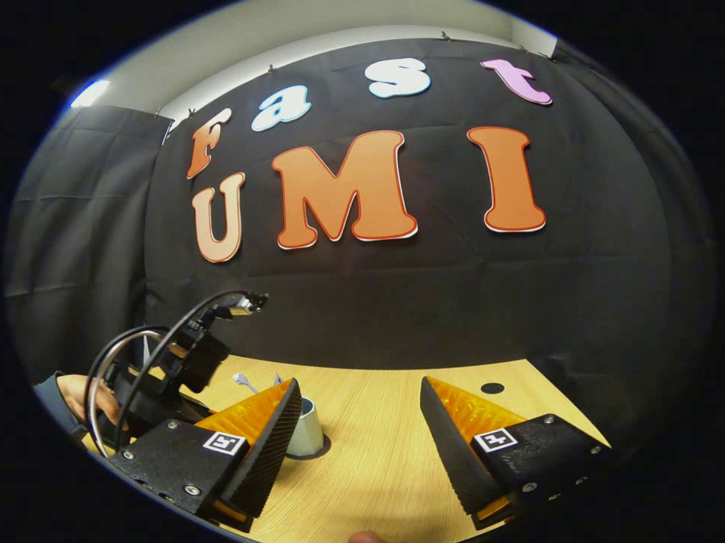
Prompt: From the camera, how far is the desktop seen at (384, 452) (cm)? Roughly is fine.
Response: 27 cm

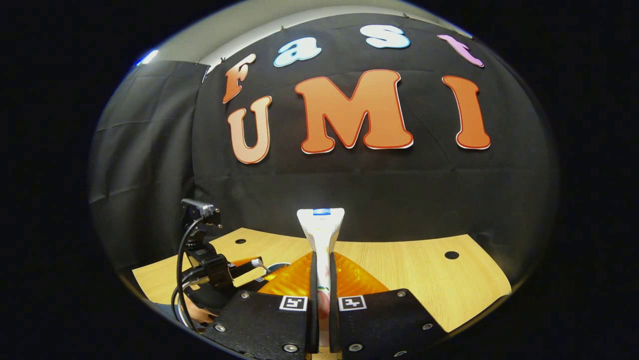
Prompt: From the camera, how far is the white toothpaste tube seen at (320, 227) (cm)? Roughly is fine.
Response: 15 cm

